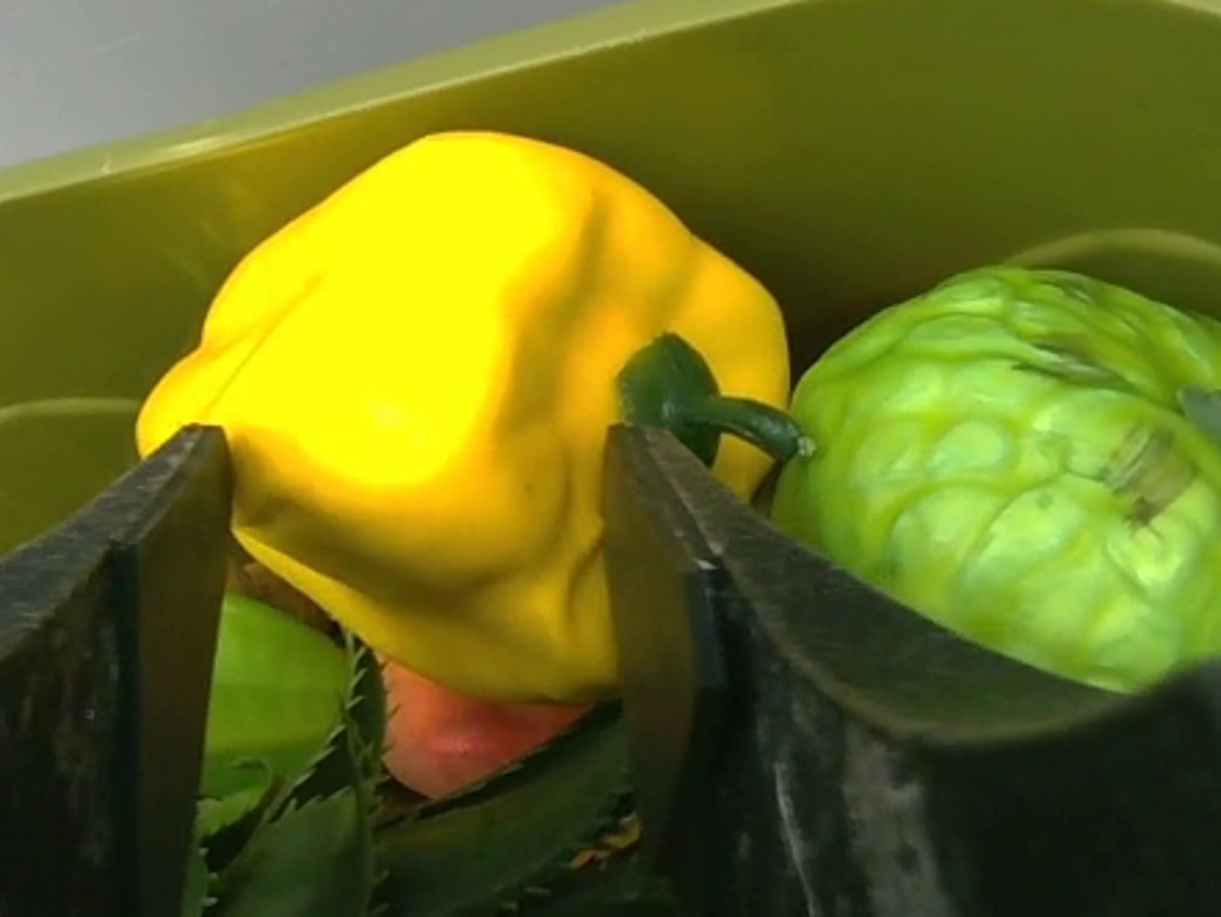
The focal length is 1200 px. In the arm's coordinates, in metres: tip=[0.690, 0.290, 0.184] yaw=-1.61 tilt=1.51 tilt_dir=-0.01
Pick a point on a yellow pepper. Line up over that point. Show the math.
Yellow pepper: at (490, 307)
Where the gripper would land: (423, 451)
Gap right in the image ≈ 0.017 m
Gap up in the image ≈ 0.008 m
Image right, in the arm's axes = (cos(yaw), sin(yaw)) = (cos(-1.61), sin(-1.61)) = (-0.039, -0.999)
Image up, in the arm's axes = (-sin(yaw), cos(yaw)) = (0.999, -0.039)
Move = gap right × image right + gap up × image up = 0.017 × (-0.039, -0.999) + 0.008 × (0.999, -0.039) = (0.007, -0.017) m
New position = tip + move = (0.690, 0.290) + (0.007, -0.017) = (0.697, 0.273) m
Distance to move = √(0.007² + (-0.017)²) = 0.018 m
Lined up before moving (within 0.02 m)? 0.018 < 0.02, so yes
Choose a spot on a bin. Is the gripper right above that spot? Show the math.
Bin: at (1139, 114)
Where the gripper would land: (423, 451)
Gap right in the image ≈ 0.090 m
Gap up in the image ≈ 0.027 m
Image right, in the arm's axes = (cos(yaw), sin(yaw)) = (cos(-1.61), sin(-1.61)) = (-0.039, -0.999)
Image up, in the arm's axes = (-sin(yaw), cos(yaw)) = (0.999, -0.039)
Move = gap right × image right + gap up × image up = 0.090 × (-0.039, -0.999) + 0.027 × (0.999, -0.039) = (0.023, -0.091) m
New position = tip + move = (0.690, 0.290) + (0.023, -0.091) = (0.713, 0.199) m
Distance to move = √(0.023² + (-0.091)²) = 0.094 m
Lined up (within 0.02 m)? 0.094 ≥ 0.02, so no
